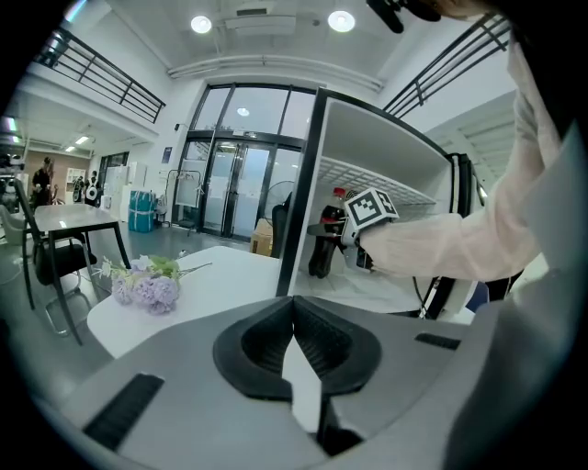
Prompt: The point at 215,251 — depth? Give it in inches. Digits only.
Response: 21.3

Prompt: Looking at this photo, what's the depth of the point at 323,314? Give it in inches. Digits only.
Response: 3.0

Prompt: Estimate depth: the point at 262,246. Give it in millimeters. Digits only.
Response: 2367

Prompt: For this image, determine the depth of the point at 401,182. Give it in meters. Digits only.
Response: 0.391

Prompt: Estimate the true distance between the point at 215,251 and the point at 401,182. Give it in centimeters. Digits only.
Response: 76.4

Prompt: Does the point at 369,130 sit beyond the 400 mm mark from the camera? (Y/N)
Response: N

